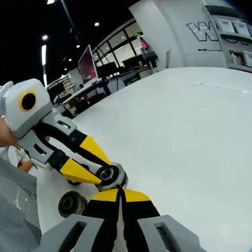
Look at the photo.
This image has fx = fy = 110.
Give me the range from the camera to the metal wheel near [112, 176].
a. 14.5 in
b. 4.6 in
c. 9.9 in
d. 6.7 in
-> b
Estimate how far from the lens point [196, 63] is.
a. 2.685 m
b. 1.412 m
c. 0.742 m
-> b
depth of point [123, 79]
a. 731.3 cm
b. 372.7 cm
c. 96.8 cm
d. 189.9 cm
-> d
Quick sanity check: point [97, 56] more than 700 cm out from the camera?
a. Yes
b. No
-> b
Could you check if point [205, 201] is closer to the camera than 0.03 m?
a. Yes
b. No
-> b
